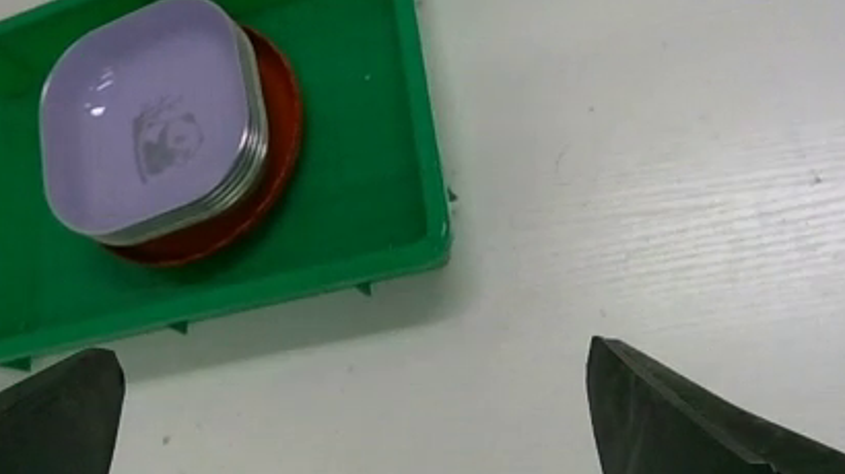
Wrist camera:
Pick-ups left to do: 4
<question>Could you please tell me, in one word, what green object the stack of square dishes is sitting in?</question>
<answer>Tray</answer>
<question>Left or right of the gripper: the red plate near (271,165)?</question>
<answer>left</answer>
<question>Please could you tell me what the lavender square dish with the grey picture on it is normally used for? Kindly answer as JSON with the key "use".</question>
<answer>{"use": "holding or serving food"}</answer>
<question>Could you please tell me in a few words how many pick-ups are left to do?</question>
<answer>4 pick-ups</answer>
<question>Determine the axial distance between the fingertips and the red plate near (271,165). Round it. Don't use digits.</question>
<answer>twenty-eight centimetres</answer>
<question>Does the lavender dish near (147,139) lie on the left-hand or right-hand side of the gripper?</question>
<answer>left</answer>
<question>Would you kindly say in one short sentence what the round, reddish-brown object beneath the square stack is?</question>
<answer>It is a round plate.</answer>
